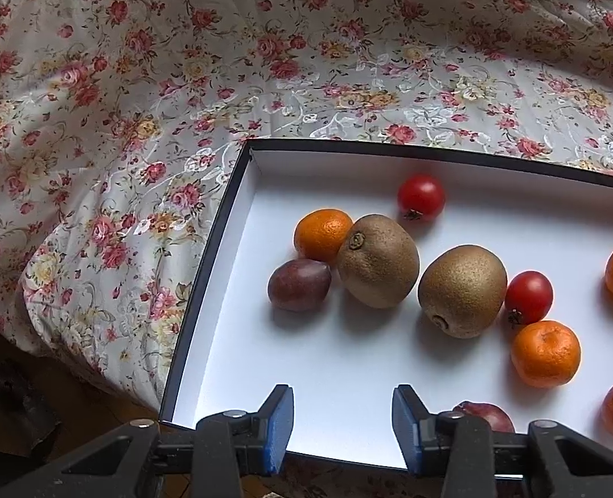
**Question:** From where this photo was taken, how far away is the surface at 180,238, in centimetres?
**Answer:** 33

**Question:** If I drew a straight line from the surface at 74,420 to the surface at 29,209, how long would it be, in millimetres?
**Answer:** 502

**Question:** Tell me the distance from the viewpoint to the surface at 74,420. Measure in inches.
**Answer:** 26

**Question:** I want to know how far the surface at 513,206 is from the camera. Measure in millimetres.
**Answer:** 286

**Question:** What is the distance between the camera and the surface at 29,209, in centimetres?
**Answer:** 34

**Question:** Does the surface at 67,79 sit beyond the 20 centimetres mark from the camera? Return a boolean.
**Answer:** True

